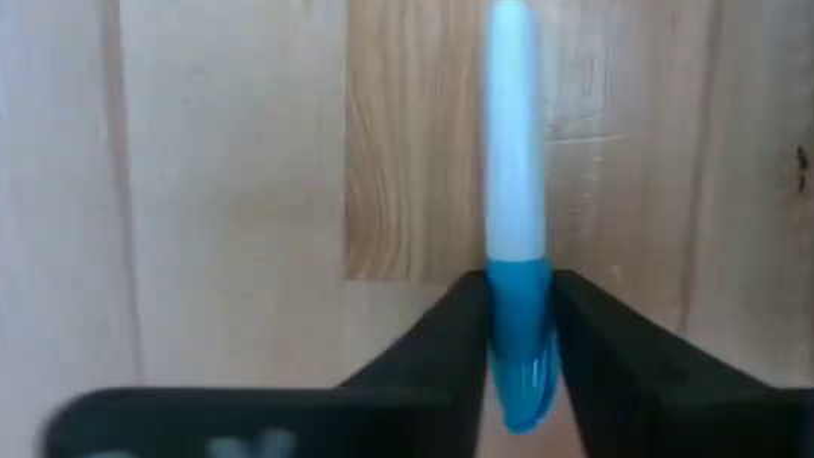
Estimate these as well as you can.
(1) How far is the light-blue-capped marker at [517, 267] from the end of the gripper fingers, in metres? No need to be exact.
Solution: My estimate: 0.02m.
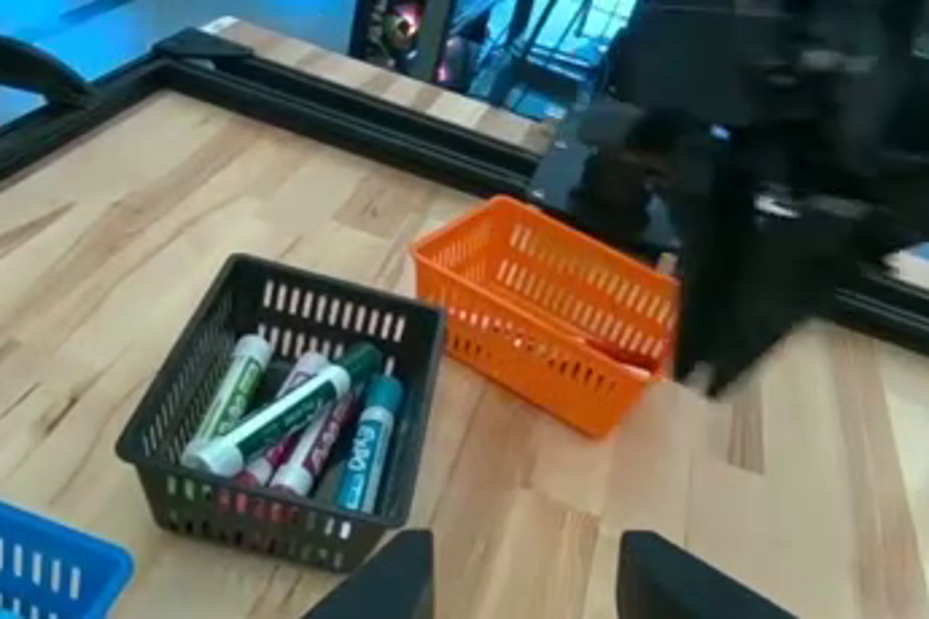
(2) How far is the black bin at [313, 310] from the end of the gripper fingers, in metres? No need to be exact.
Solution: My estimate: 0.36m.
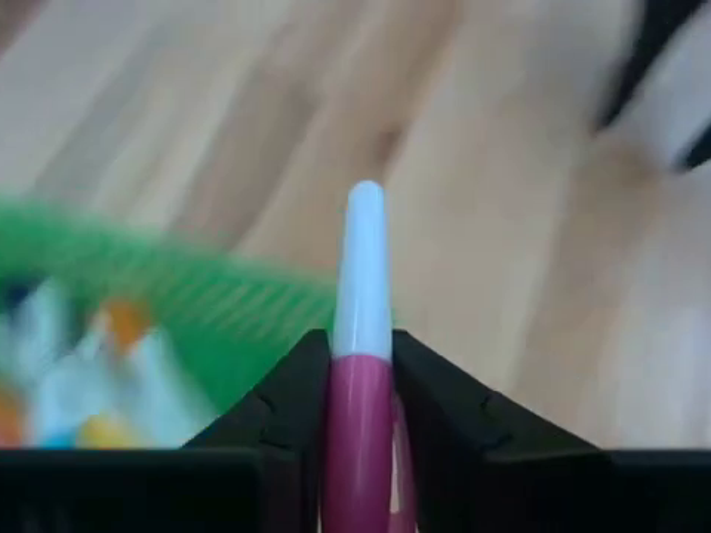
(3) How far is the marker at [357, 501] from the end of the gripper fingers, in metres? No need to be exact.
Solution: My estimate: 0.04m.
